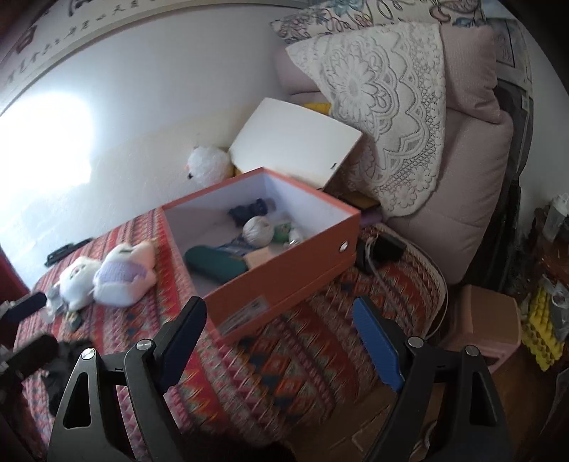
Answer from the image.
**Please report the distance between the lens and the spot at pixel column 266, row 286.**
Close to 13.0 inches.

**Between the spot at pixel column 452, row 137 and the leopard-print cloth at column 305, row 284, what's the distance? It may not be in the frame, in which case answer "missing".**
missing

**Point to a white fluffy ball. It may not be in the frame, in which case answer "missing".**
column 208, row 165

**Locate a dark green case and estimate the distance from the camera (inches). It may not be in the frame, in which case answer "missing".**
column 213, row 263, 17.9 inches

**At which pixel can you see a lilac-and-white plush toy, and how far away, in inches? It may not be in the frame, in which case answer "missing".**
column 125, row 277, 15.3 inches

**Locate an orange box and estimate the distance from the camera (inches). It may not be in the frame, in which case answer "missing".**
column 270, row 284, 13.2 inches

